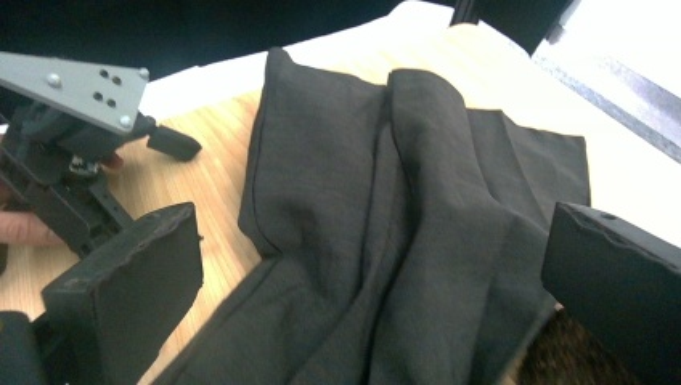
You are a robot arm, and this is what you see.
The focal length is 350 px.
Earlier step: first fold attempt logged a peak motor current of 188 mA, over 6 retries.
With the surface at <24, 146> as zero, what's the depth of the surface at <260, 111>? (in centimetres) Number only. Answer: 7.1
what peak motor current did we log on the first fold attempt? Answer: 188 mA
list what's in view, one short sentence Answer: A dark cloth, a light wood-look surface, dark gripper jaws, a black mechanism with a grey plate, and part of a hand.
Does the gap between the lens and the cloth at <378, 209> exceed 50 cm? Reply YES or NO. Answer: NO
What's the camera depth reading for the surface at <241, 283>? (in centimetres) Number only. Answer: 22.6
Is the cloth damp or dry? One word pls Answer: Can't tell
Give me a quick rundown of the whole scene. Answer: A dark, creased cloth is draped over a light wood-look surface, with the camera gripper's dark jaws at the left and right edges. At the upper left there's another black mechanism with a grey metal plate, and part of a hand is visible beside it. The upper right is very bright and washed out.
